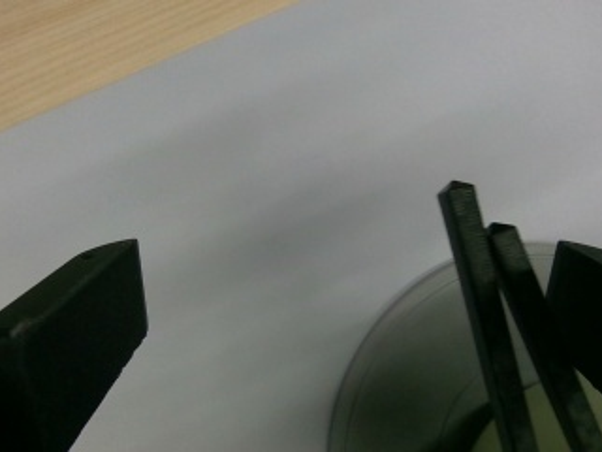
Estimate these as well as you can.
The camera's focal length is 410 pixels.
What distance separates point (486, 53) from the camera?
16.2 centimeters
What's the distance to the saucer @ (396, 375) from the camera position?
15.1 centimeters
What's the as-the-crow-flies distance from the saucer @ (396, 375) to point (221, 294)?
7.2 centimeters
How much distance separates the camera from point (407, 251)?
15.6 centimeters
Along the viewing direction, how far away is point (130, 96)?
15.5 centimeters
What is the depth value of point (221, 294)?
15.3 centimeters
Now find how far point (557, 48) is from point (93, 181).
19.1 centimeters
